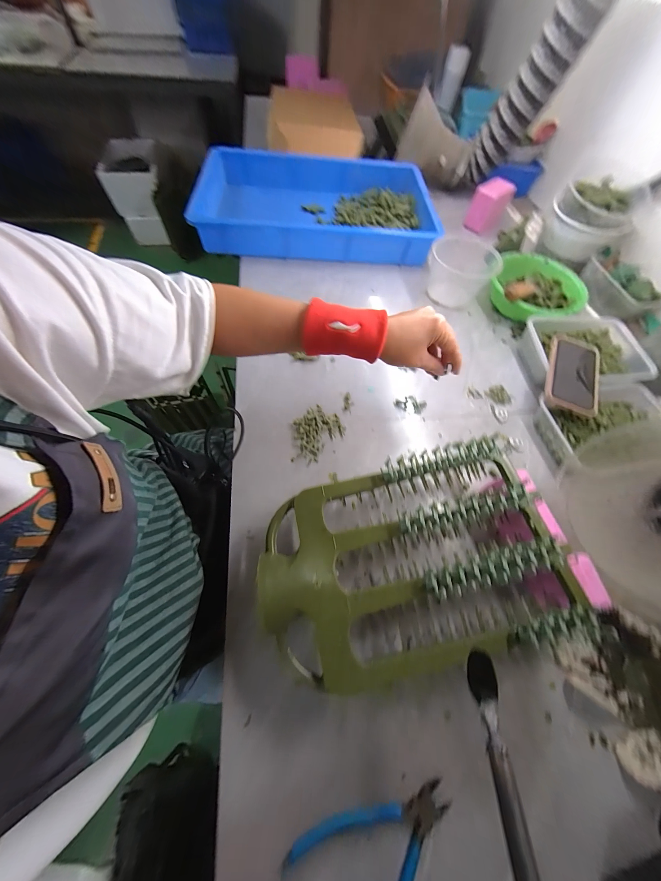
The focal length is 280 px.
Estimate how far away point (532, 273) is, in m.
0.581
